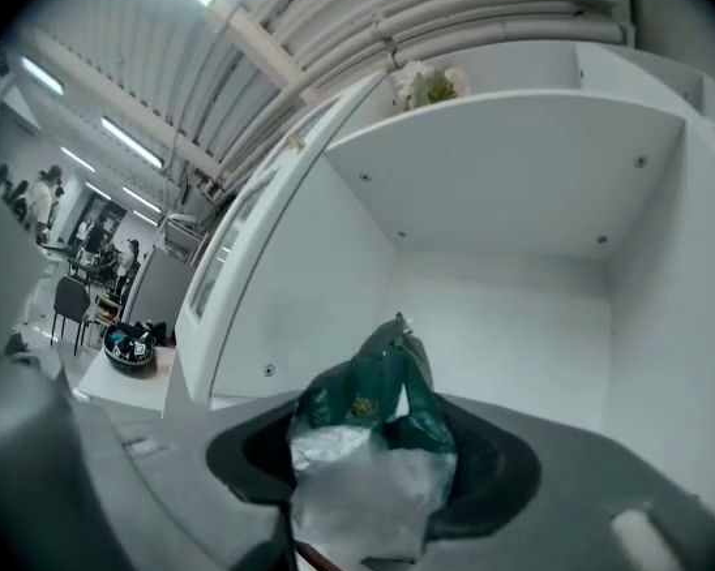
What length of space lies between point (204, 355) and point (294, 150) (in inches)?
11.53

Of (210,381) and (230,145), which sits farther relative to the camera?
(230,145)

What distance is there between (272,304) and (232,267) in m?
0.059

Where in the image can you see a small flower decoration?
(424, 85)

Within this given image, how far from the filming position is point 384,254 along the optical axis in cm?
39.1

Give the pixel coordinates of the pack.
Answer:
(375, 409)

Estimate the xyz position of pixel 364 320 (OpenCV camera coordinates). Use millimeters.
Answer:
(13, 64, 358)

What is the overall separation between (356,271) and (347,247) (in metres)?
0.046

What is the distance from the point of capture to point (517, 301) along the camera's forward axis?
10.20 inches

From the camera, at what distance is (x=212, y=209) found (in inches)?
128.10

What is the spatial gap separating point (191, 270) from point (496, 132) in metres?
3.037

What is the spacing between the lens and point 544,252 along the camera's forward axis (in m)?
0.250

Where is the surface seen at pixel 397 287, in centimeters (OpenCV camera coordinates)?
(8.0, 0.4, 39.2)

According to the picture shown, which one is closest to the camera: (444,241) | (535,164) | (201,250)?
(535,164)

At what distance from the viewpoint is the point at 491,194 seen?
21.8 cm

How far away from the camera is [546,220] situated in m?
0.204

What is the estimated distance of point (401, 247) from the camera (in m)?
0.406

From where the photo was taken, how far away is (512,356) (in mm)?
236

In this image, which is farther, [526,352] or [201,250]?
[201,250]
